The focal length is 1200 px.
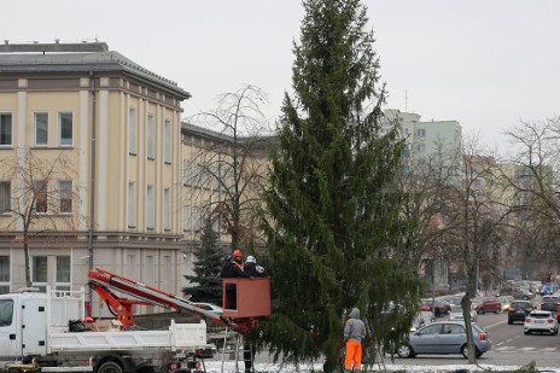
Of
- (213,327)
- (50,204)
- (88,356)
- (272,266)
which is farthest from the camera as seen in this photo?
(50,204)

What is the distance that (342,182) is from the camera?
106ft

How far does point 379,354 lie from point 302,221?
166 inches

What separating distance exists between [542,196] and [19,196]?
2725 centimetres

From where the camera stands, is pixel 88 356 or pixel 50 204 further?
pixel 50 204

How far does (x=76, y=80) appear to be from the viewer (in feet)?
203

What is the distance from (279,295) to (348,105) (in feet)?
18.0

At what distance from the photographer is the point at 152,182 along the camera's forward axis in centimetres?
6714

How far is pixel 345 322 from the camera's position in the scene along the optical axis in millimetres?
31083

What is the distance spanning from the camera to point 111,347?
2674 cm

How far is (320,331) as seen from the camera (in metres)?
31.8

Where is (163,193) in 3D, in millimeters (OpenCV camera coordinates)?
(-6700, 416, 69283)

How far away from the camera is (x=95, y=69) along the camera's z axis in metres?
61.1

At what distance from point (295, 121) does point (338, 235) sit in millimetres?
3350

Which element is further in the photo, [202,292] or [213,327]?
[202,292]

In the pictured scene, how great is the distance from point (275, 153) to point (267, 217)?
1785 mm

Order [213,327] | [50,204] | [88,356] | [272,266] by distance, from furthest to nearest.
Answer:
[50,204], [213,327], [272,266], [88,356]

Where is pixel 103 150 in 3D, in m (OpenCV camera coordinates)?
(-9.05, -1.85, 61.58)

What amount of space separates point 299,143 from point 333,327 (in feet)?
16.8

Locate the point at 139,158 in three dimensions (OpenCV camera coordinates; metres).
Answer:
(-7.55, -1.49, 64.62)

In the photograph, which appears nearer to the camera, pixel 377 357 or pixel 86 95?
pixel 377 357

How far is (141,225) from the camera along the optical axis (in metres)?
65.1

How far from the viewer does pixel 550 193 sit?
67635 mm
